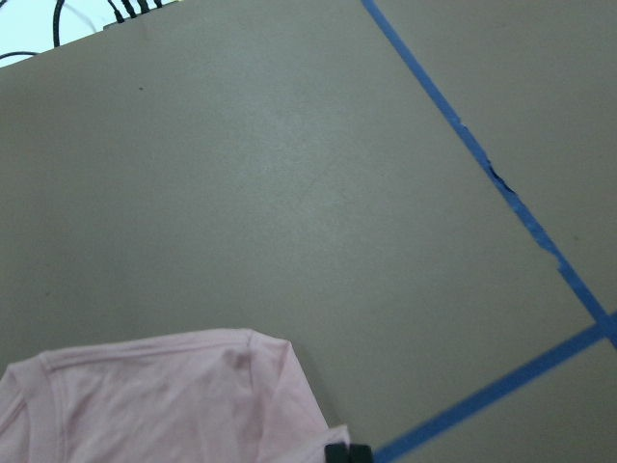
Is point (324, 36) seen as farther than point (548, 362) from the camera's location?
Yes

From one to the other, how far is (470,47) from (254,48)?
18.6 centimetres

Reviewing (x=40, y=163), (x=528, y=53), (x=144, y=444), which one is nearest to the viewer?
(x=144, y=444)

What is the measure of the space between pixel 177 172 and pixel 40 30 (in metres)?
0.370

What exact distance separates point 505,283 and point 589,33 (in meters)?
0.248

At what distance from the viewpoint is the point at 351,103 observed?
36.2 cm

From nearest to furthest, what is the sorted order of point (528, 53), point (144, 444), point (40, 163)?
point (144, 444) < point (40, 163) < point (528, 53)

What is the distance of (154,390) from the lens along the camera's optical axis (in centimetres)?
28.1

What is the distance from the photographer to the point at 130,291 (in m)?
0.306

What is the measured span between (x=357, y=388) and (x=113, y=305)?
0.563ft

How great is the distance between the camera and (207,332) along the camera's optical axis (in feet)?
0.962

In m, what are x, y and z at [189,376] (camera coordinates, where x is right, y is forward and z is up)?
(-0.076, 0.283, -0.093)

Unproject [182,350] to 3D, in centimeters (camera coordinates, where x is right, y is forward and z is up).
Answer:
(-8.2, 29.0, -7.8)

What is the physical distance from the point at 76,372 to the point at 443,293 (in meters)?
0.246

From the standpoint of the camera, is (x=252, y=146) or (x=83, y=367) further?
(x=252, y=146)

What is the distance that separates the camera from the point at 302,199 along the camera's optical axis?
0.330 metres

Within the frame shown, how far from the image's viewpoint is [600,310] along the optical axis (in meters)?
0.294

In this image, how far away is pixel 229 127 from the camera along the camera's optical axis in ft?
1.168

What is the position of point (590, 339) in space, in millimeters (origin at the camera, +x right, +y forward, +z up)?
(181, 287, -70)

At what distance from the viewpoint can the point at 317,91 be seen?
1.207ft

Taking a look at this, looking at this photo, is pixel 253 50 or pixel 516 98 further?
pixel 253 50

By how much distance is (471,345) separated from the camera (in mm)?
287

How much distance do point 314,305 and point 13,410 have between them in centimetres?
20.1
